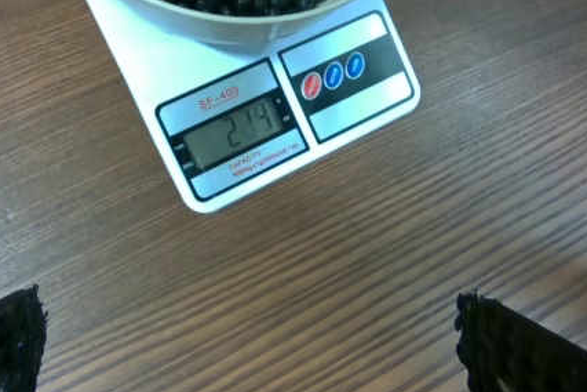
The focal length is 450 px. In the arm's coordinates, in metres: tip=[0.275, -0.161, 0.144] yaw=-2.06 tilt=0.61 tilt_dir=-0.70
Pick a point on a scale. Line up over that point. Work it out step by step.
Scale: pixel (373, 104)
Going straight down, the gripper lands at: (219, 258)
Gap right in the image ≈ 0.085 m
Gap up in the image ≈ 0.088 m
Image right, in the arm's axes = (cos(yaw), sin(yaw)) = (cos(-2.06), sin(-2.06)) = (-0.470, -0.883)
Image up, in the arm's axes = (-sin(yaw), cos(yaw)) = (0.883, -0.470)
Move = gap right × image right + gap up × image up = 0.085 × (-0.470, -0.883) + 0.088 × (0.883, -0.470) = (0.038, -0.116) m
New position = tip + move = (0.275, -0.161) + (0.038, -0.116) = (0.313, -0.277) m
Distance to move = √(0.038² + (-0.116)²) = 0.122 m
Lined up before moving (within 0.02 m)? 0.122 ≥ 0.02, so no
